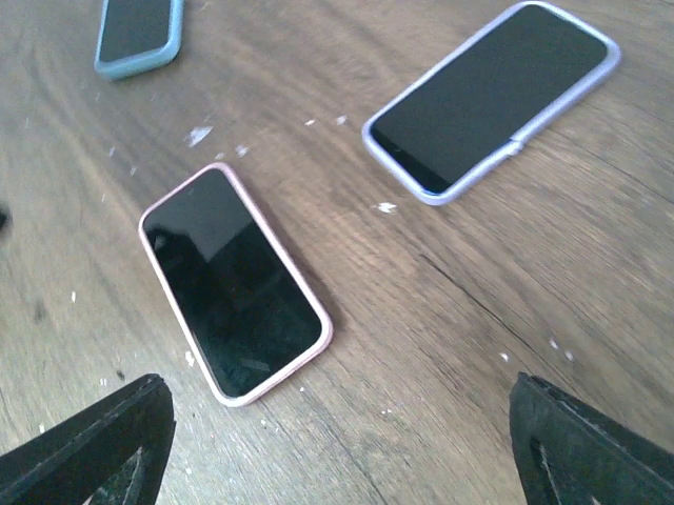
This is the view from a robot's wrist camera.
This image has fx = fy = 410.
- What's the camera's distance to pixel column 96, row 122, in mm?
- I'd say 346 mm.
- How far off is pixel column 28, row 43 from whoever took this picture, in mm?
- The camera is 412 mm from pixel column 28, row 43.
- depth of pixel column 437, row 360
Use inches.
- About 8.5 in.
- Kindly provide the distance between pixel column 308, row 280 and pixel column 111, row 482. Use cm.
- 17.6 cm or so.
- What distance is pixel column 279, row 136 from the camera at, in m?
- Close to 0.295 m.
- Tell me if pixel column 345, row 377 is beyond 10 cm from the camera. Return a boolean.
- True
